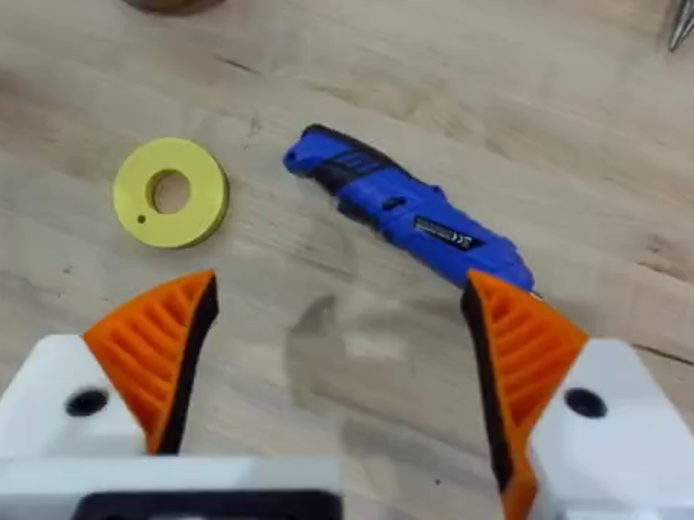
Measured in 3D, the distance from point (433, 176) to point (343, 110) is 0.09m.
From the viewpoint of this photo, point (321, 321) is 0.42m away.
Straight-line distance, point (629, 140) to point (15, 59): 0.52m.
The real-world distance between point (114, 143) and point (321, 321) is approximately 0.23m.
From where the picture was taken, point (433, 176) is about 0.43m away.
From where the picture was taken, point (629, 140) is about 0.44m away.
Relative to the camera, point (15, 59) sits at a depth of 0.44m.
